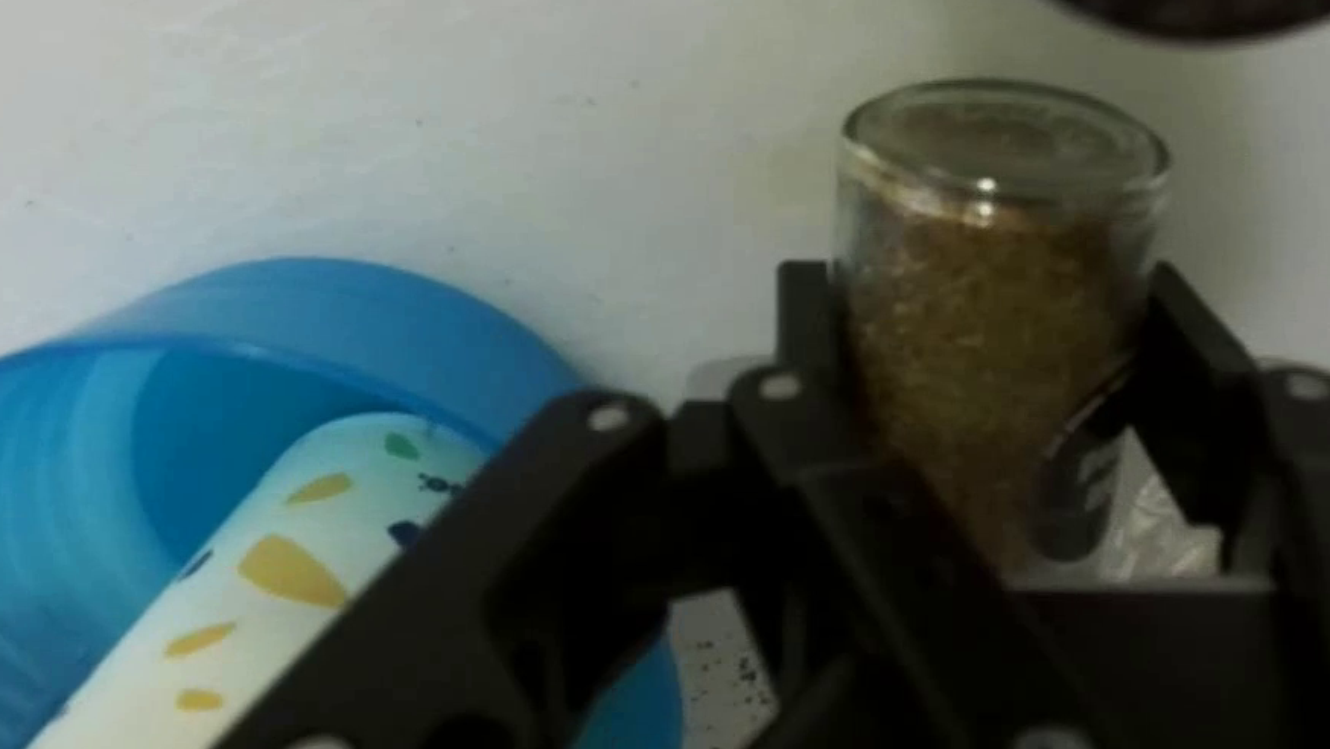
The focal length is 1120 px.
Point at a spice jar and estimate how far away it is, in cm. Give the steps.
Position in the image: (997, 172)
Edge pixels: (841, 297), (1130, 349)
Size in the image = sqrt((1130 - 841)**2 + (349 - 297)**2) = 294 px
Real size ~ 3.7 cm
Distance from the camera = focal length * real size / size in the image = 1120 * 3.7 / 294 = 14.1 cm
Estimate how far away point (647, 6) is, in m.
0.163
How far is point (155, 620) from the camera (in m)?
0.142
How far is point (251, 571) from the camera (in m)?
0.145
